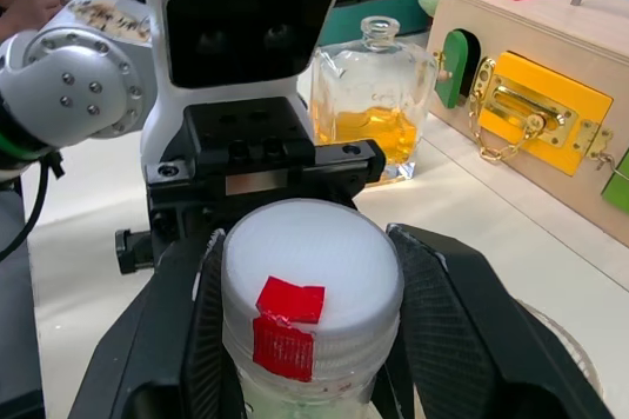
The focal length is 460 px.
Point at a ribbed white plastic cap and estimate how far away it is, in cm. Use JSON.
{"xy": [303, 243], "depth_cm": 9.2}
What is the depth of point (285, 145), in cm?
13.6
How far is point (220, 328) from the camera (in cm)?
8.5
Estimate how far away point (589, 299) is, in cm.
32.6
